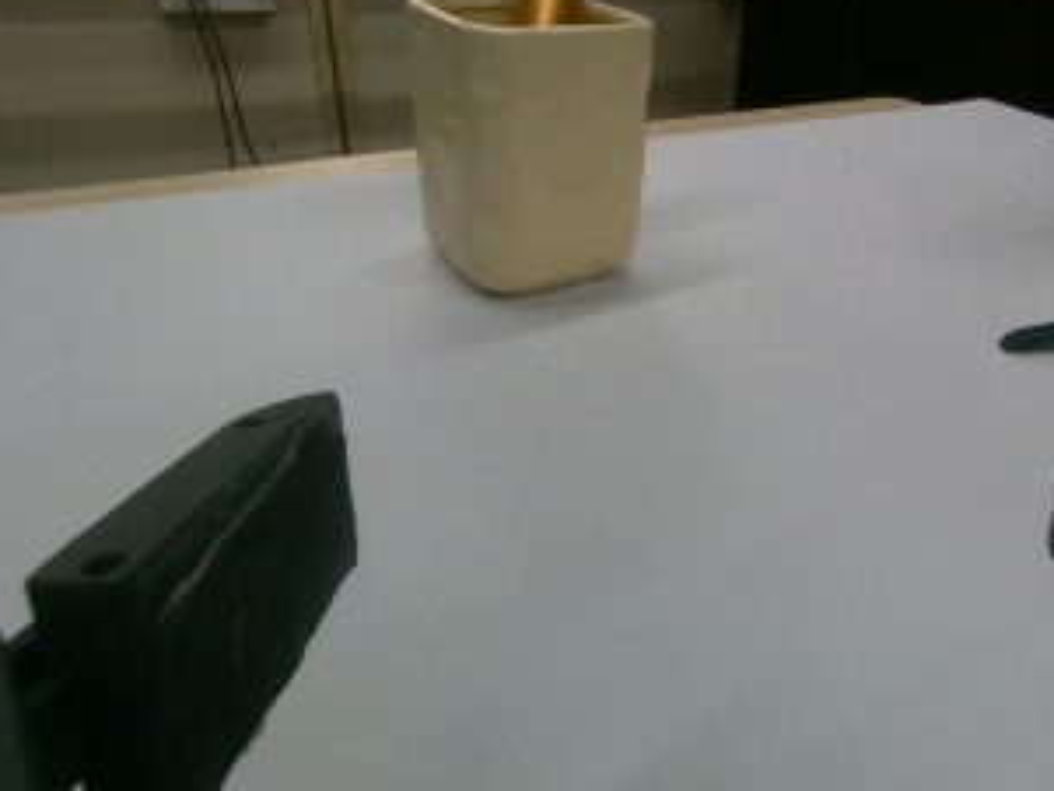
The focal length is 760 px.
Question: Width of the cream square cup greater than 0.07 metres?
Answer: Yes

